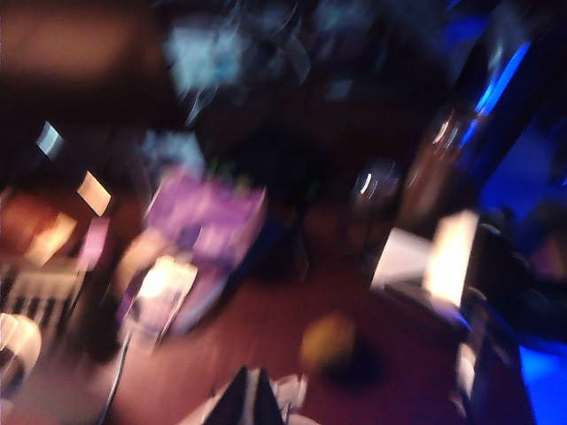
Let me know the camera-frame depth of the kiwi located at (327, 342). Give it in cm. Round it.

About 52 cm.

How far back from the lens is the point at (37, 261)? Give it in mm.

Looks like 551 mm.

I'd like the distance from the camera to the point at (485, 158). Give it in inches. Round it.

Maybe 35 in.

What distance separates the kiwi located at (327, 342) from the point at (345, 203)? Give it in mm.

It's about 228 mm.

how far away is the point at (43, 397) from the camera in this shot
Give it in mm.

Close to 374 mm.

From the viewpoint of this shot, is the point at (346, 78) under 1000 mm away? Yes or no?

Yes

